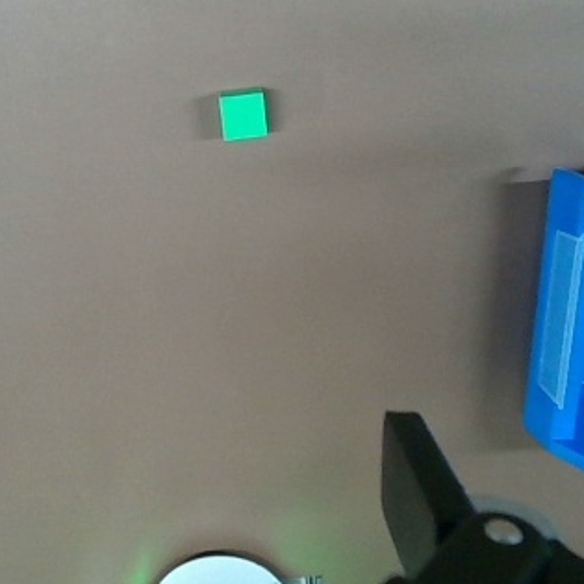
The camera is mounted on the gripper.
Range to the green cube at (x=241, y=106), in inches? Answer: roughly 23 inches
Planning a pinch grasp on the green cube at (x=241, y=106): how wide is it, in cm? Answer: roughly 4 centimetres
